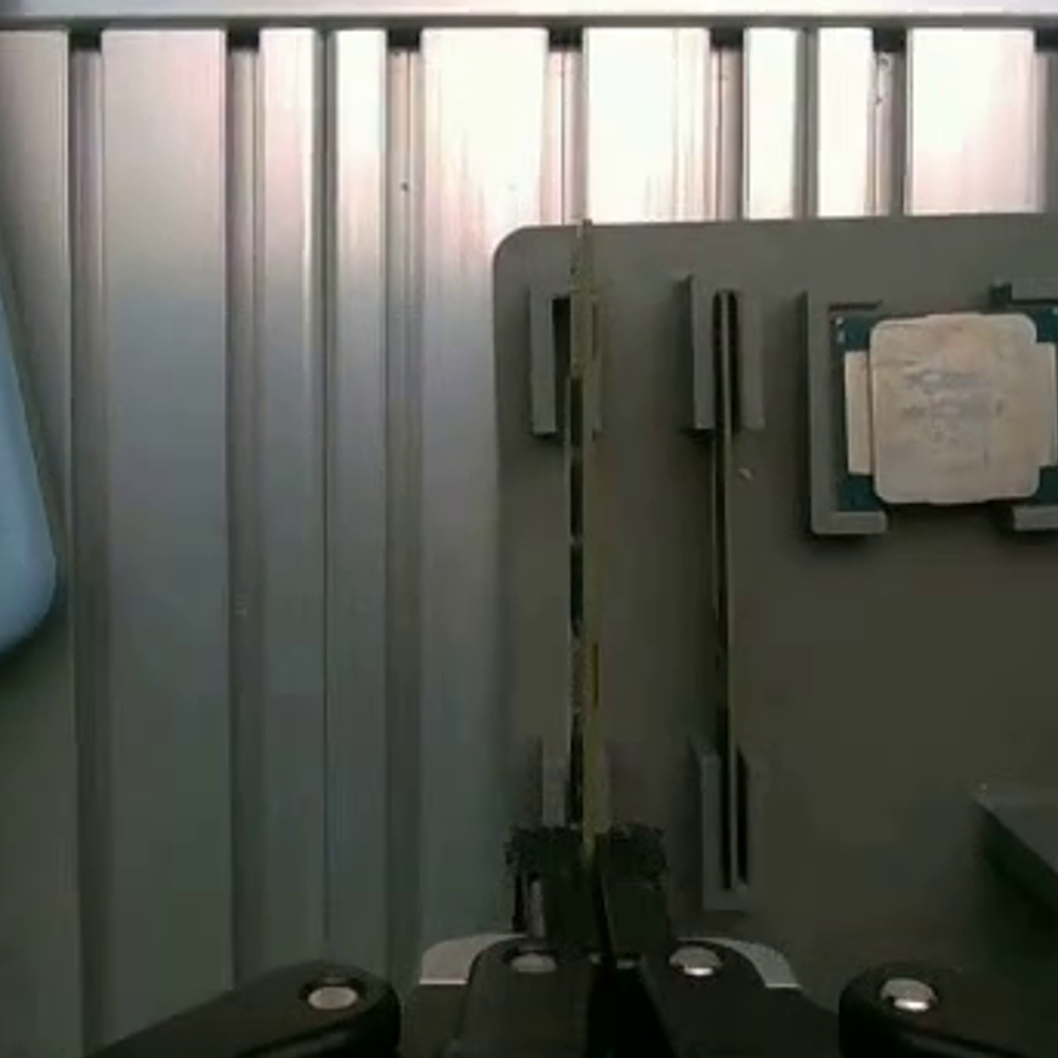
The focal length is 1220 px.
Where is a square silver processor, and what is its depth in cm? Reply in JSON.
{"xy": [954, 393], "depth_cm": 27.9}
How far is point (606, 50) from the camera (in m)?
0.30
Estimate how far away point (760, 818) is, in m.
0.28
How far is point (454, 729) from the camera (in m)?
0.30
